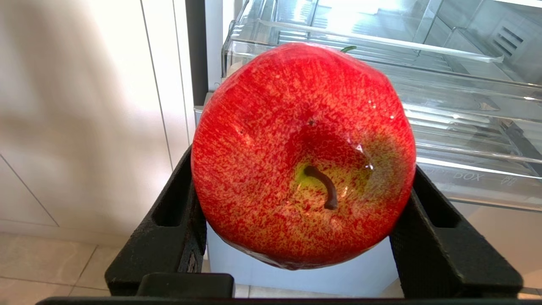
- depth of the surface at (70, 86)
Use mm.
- ~532 millimetres.
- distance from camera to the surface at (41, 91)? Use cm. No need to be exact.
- ~54 centimetres.
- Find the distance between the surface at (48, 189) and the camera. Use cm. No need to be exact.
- ~78 centimetres.
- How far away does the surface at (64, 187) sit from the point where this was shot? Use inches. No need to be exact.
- ~30 inches.
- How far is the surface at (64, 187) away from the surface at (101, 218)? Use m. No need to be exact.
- ~0.17 metres.
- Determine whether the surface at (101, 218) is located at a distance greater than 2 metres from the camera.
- No.
